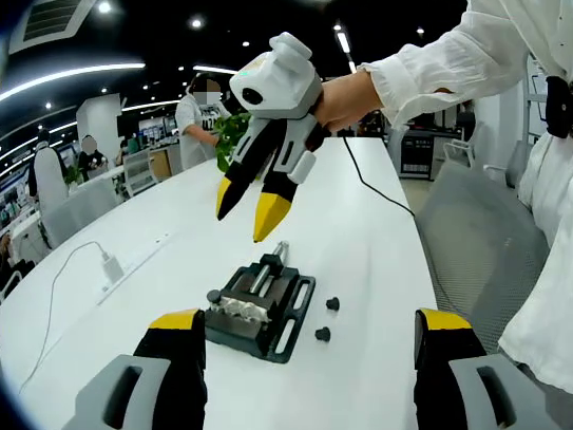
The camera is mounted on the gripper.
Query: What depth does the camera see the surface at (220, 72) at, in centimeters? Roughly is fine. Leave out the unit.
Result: 459
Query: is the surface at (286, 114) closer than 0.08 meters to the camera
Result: No.
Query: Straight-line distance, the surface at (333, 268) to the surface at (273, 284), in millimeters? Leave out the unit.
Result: 111
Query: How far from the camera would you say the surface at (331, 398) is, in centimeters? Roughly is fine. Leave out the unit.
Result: 17
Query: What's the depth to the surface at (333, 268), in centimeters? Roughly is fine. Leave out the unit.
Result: 36
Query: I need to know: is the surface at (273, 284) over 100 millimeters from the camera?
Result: Yes.
